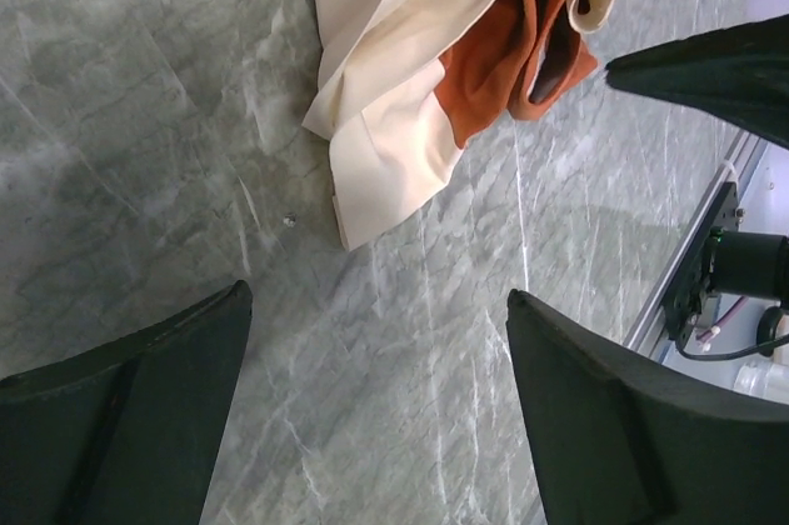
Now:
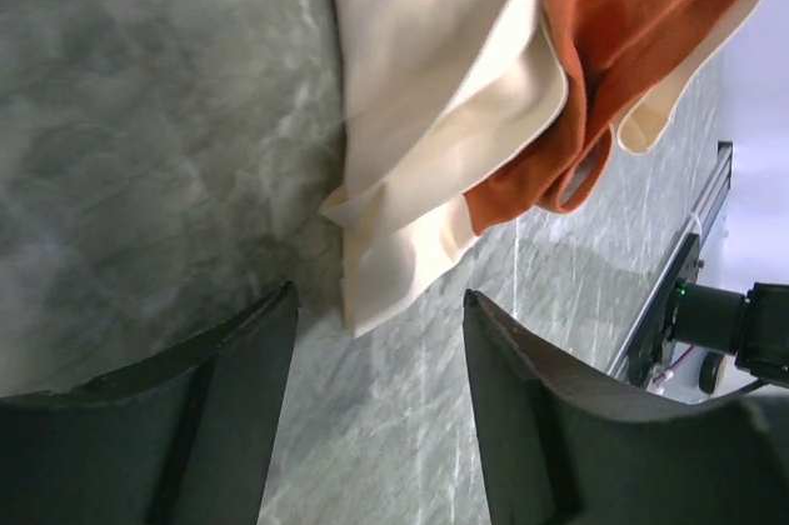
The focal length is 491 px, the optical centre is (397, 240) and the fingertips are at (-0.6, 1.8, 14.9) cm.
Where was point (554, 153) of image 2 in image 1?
[517, 51]
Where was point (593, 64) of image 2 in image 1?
out of view
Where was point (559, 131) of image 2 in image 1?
[521, 32]
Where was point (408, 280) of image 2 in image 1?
[397, 196]
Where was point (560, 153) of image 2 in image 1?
[521, 48]
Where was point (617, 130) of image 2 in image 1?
[570, 13]
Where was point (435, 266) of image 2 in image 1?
[427, 187]
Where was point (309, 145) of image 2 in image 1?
[289, 68]
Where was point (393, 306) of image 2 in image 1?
[384, 221]
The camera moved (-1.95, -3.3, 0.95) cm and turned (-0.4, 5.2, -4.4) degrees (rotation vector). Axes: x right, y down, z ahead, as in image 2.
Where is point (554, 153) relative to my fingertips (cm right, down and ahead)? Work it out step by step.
In image 1: (517, 51)
Lens distortion: small
Without the rotation = (517, 51) rotated by (0.4, -5.2, 4.4) degrees = (485, 59)
Disparity in y = 59 - 153 = -94 px
Pixels from centre = 59 - 240 = -181 px
Depth = (focal length * move down - pixels from centre * move ahead) / disparity = (491 * (-3.3) - (-181) * 0.95) / (-94) = (-1620.3 - (-171.95)) / (-94) = -1448.35 / (-94) = 15.4 cm
Right of the camera = (x - centre x) * depth / focal length = (554 - 397) * 15.4 / 491 = 4.9 cm
Down from the camera = (y - centre y) * depth / focal length = (153 - 240) * 15.4 / 491 = -2.7 cm
From the fingertips = (right, down, depth) - fingertips = (4.9, -2.7, 15.4) - (-0.6, 1.8, 14.9) = (5.5, -4.5, 0.5) cm
Between the fingers? no
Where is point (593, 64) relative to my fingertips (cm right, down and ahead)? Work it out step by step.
In image 1: out of view, so can't triangulate
Depth ~ 13.7 cm
Right of the camera = (x - centre x) * depth / focal length = (593 - 397) * 13.7 / 491 = 5.5 cm
Down from the camera = (y - centre y) * depth / focal length = (64 - 240) * 13.7 / 491 = -4.9 cm
From the fingertips = (right, down, depth) - fingertips = (5.5, -4.9, 13.7) - (-0.6, 1.8, 14.9) = (6.1, -6.7, -1.2) cm
Between the fingers? no
